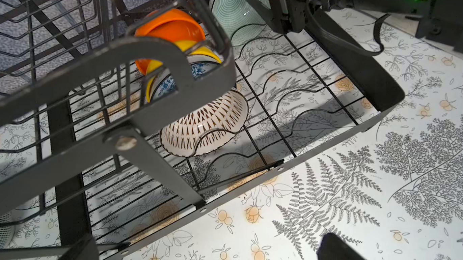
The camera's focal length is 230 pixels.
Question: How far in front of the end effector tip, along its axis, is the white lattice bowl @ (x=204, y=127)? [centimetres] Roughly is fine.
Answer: Approximately 22 cm.

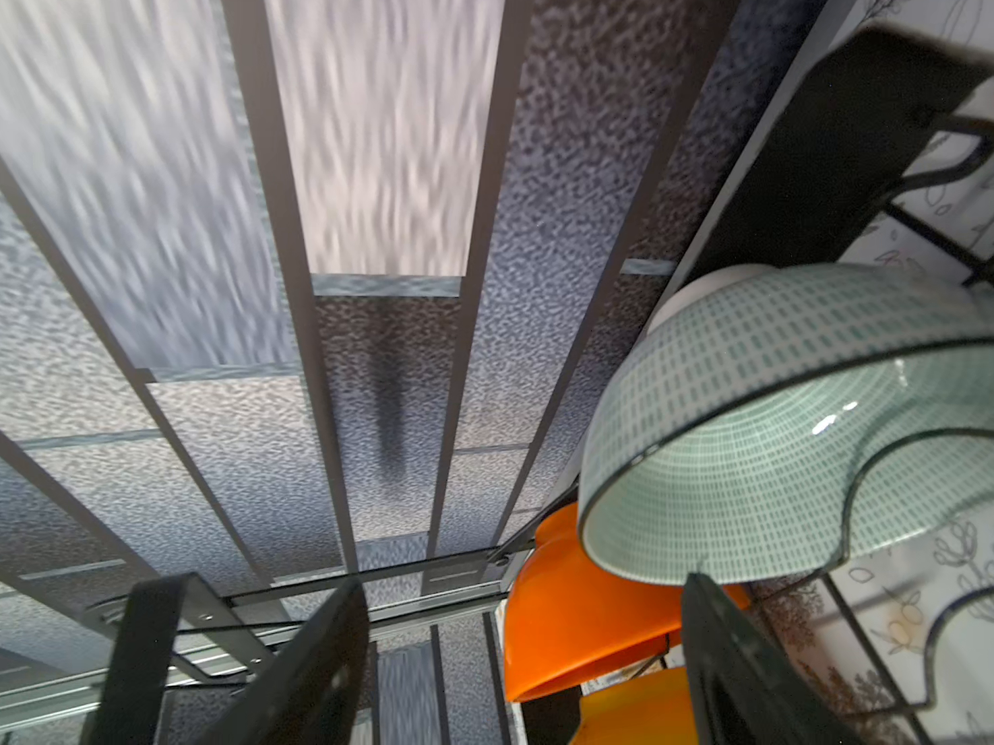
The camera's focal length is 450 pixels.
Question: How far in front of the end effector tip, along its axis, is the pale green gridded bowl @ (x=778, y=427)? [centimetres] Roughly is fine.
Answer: Approximately 7 cm.

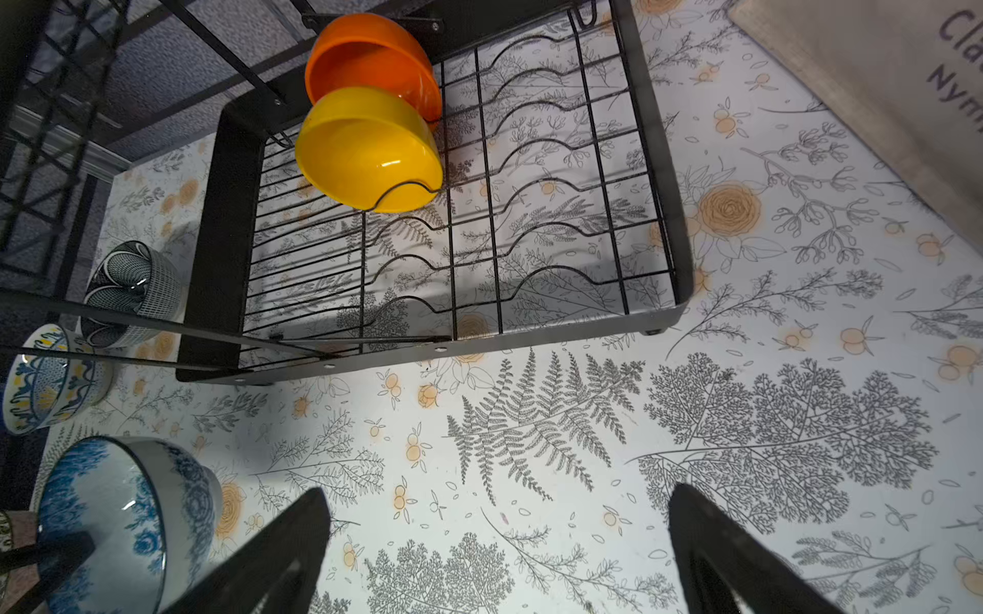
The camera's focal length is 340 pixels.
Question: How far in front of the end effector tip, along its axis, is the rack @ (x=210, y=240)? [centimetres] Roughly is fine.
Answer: Approximately 26 cm.

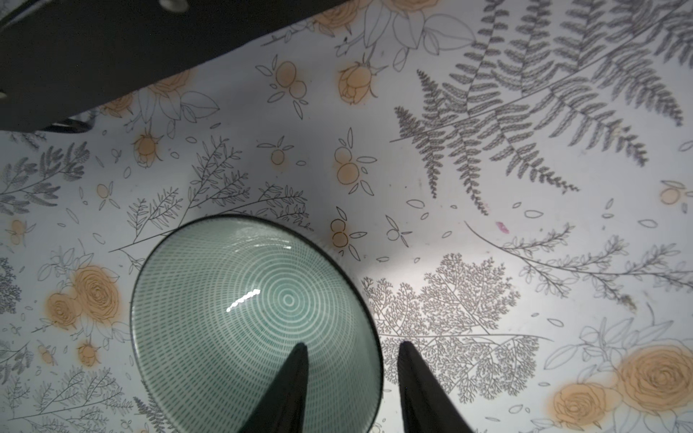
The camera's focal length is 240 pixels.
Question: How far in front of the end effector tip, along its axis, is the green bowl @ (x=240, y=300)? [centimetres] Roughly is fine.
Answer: Approximately 5 cm.

